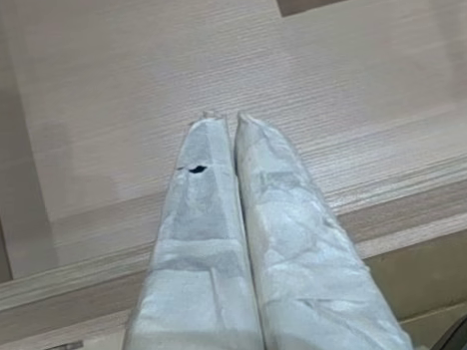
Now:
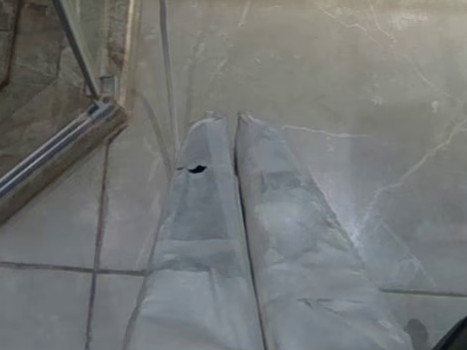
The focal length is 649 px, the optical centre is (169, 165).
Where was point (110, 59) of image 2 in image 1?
out of view
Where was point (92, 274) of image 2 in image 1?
out of view
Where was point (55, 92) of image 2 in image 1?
out of view
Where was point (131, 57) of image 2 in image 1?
out of view
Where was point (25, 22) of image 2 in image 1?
out of view
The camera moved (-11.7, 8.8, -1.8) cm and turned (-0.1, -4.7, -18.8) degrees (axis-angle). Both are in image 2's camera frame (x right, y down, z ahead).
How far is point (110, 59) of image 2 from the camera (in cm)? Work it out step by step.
Same point in image 1: out of view, so can't triangulate
Depth: about 63.3 cm
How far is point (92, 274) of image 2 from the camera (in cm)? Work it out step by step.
Same point in image 1: out of view, so can't triangulate
Depth: about 60.9 cm
